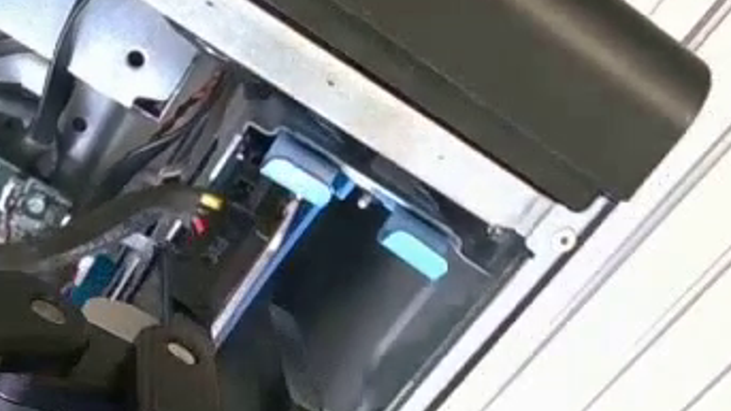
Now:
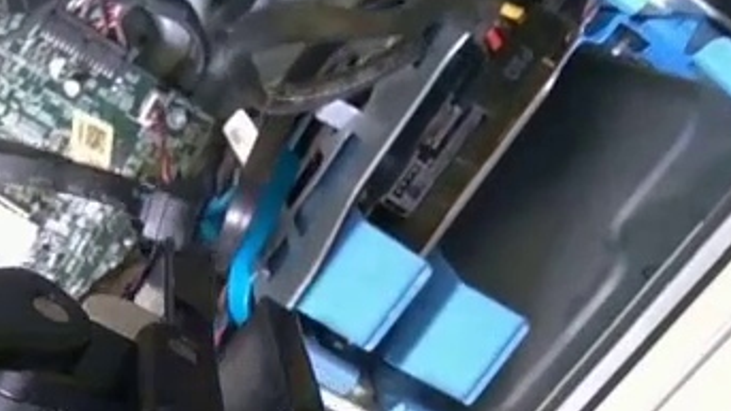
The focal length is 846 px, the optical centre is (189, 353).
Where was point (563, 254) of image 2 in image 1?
[338, 374]
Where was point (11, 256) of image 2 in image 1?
out of view
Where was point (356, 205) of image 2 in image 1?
hidden
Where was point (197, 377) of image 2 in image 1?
on the gripper
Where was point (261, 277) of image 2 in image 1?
hidden
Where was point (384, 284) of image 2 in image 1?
out of view
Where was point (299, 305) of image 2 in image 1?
out of view
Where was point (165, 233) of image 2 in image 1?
out of view
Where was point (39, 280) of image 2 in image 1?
on the gripper
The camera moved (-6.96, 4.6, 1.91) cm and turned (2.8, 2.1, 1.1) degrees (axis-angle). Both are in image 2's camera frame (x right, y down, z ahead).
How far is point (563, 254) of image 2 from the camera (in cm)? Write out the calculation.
Same point in image 1: (338, 374)
Lens distortion: small
Corrected for the turn = (338, 374) rotated by (-2.8, -2.1, -1.1) degrees = (307, 413)
Disparity in x = 307 − 563 = -256 px
Pixels from centre = 307 − 189 = 118 px
Depth = (focal length × move right − pixels from centre × move ahead) ÷ disparity = (846 × (-6.96) − 118 × 1.91) ÷ (-256) = (-5888.16 − 225.38) ÷ (-256) = -6113.54 ÷ (-256) = 23.9 cm
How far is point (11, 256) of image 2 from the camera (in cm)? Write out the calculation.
Same point in image 1: out of view, so can't triangulate
Depth by eye ≈ 33.4 cm
